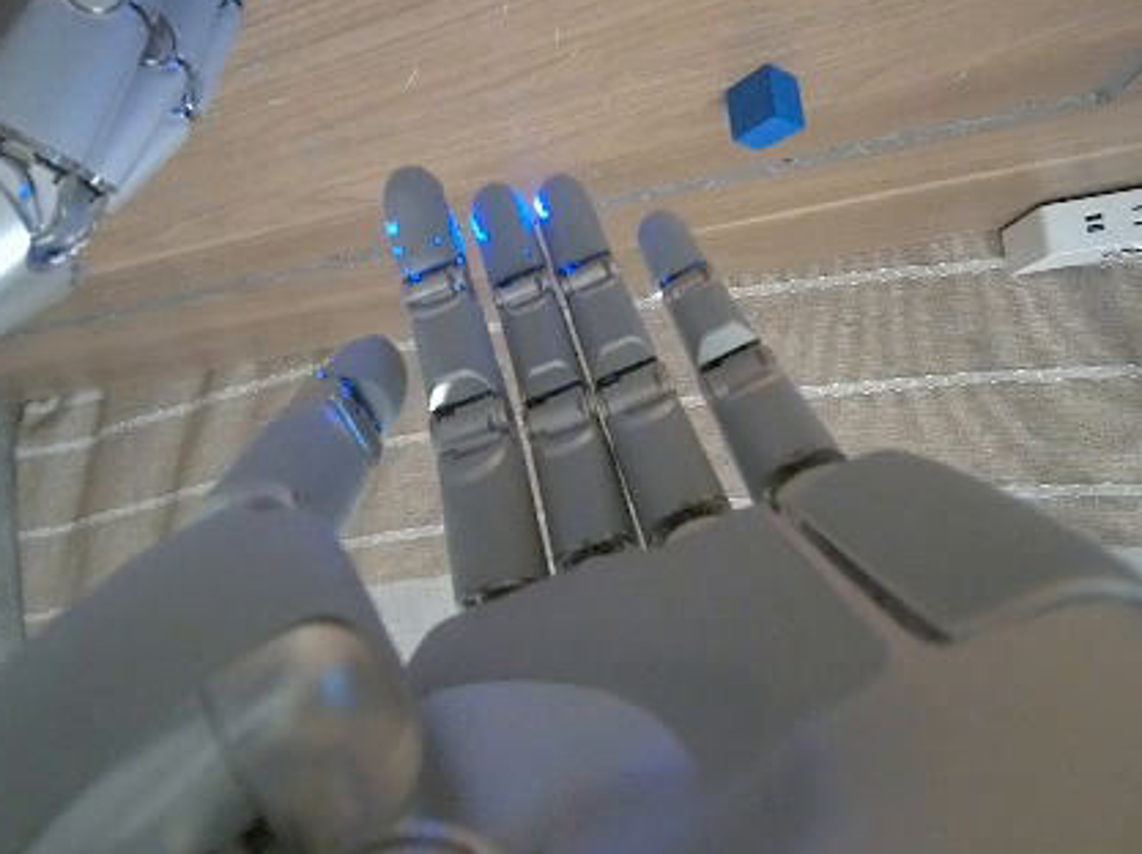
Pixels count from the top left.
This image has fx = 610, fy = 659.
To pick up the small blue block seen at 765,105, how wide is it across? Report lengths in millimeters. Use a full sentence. The small blue block seen at 765,105 is approximately 34 mm in width.
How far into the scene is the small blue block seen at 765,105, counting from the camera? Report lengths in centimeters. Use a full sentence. The small blue block seen at 765,105 has a depth from the camera of 29.3 cm.
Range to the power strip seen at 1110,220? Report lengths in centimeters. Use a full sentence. Relative to the camera, the power strip seen at 1110,220 sits at a depth of 51.7 cm.
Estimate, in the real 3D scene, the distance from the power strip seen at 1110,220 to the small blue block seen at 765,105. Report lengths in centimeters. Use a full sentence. The distance from the power strip seen at 1110,220 to the small blue block seen at 765,105 is 42.8 cm.
